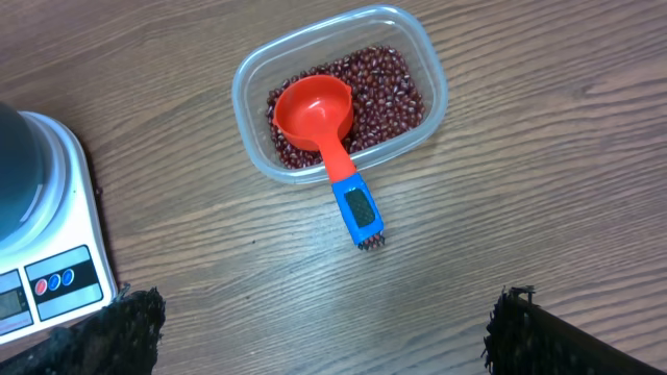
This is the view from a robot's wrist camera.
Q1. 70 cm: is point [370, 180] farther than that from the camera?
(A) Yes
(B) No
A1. (B) No

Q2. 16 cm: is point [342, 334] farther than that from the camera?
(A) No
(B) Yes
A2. (B) Yes

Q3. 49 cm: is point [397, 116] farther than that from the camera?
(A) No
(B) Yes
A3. (A) No

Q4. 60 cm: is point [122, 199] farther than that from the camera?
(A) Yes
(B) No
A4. (B) No

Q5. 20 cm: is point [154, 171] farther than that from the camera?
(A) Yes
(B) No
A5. (A) Yes

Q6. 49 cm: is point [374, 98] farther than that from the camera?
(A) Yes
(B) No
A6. (B) No

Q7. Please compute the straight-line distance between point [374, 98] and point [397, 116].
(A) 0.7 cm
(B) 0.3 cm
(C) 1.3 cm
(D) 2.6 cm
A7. (D) 2.6 cm

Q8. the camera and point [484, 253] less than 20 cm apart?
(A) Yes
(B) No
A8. (B) No

